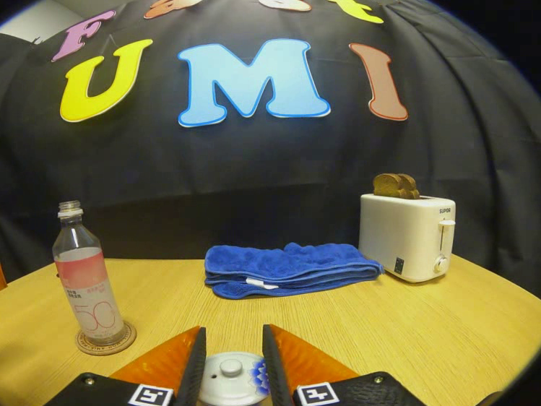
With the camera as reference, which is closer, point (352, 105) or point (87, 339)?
point (87, 339)

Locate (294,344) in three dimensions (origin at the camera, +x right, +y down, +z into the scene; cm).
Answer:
(1.7, 8.8, 10.6)

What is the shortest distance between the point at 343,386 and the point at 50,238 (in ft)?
2.76

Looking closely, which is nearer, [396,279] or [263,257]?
[396,279]

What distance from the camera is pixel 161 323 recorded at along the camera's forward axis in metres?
0.24

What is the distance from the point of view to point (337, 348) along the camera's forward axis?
19.7cm

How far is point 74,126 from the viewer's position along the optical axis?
472 millimetres

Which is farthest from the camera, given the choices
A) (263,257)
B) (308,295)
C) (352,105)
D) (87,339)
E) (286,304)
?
(352,105)

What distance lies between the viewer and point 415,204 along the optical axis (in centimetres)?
34.1

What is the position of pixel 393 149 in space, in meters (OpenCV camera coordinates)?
(0.353, -0.181, 0.575)

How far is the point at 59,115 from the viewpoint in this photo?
17.80 inches

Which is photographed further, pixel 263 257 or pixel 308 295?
pixel 263 257

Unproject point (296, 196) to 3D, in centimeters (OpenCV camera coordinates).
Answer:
(6.3, -1.7, 55.2)

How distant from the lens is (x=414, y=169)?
585 mm

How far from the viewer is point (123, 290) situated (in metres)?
0.34

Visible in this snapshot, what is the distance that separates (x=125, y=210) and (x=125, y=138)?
0.22 meters

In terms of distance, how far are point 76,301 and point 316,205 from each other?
1.713ft

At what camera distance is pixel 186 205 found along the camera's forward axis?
53.2 cm

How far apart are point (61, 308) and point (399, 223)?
632 mm

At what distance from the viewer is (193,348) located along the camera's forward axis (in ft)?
0.32

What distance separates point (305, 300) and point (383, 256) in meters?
0.21

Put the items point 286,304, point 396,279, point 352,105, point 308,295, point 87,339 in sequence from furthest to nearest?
point 352,105
point 396,279
point 308,295
point 286,304
point 87,339

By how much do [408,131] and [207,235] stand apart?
67.7 cm
